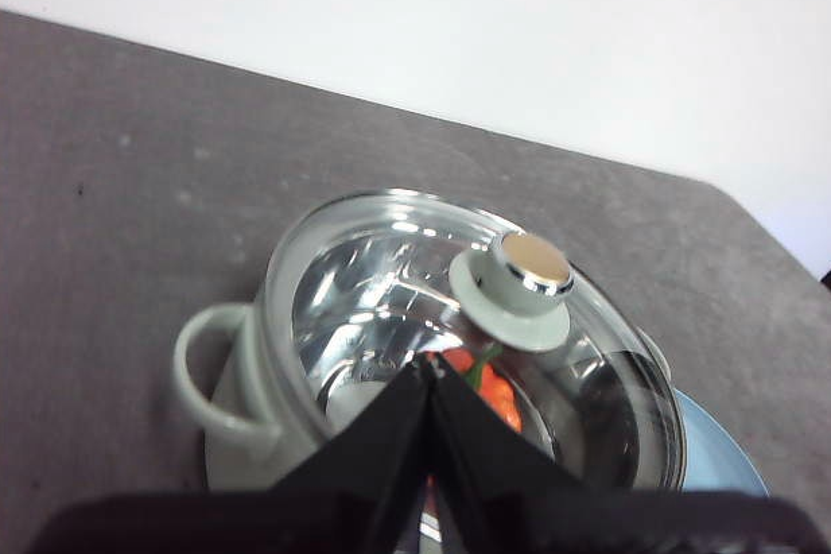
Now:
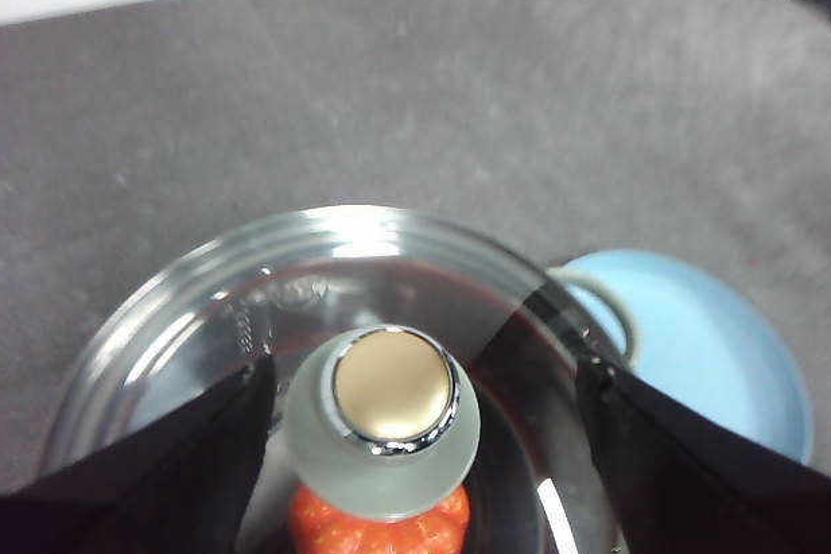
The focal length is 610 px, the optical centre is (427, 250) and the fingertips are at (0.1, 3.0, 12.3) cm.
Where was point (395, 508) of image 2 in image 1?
[526, 338]
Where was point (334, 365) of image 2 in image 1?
[501, 237]
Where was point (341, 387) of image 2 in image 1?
[506, 245]
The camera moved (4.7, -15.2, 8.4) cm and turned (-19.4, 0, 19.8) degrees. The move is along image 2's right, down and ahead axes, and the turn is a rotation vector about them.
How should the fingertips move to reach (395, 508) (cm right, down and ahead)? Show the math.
Match in image 1: (526, 338)
Lens distortion: small
With the camera's turn undone = (526, 338) rotated by (19.4, 0, -19.8) degrees = (516, 94)
Shift in y = 94 − 508 = -414 px
Pixels from centre = 94 − 250 = -156 px
Depth = (focal length × move down − pixels from centre × move ahead) / shift = (610 × (-15.2) − (-156) × 8.4) / (-414) = (-9272 − (-1310.4)) / (-414) = -7961.6 / (-414) = 19.2 cm
Right of the camera = (x − centre x) × depth / focal length = (395 − 427) × 19.2 / 610 = -1.0 cm
Down from the camera = (y − centre y) × depth / focal length = (508 − 250) × 19.2 / 610 = 8.1 cm
From the fingertips = (right, down, depth) − fingertips = (-1.0, 8.1, 19.2) − (0.1, 3.0, 12.3) = (-1.1, 5.1, 6.9) cm
Would the fingertips close on that exact spot? no
